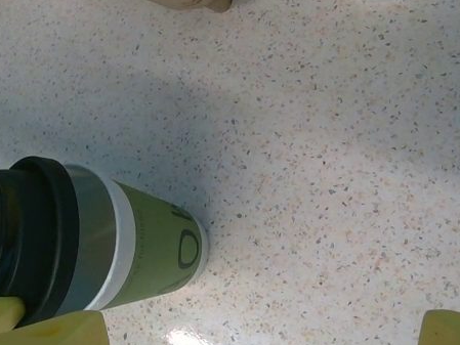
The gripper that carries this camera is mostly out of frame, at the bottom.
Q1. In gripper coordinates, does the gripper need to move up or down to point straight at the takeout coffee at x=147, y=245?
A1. Down.

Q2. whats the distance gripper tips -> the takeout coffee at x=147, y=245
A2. 14.0 centimetres.

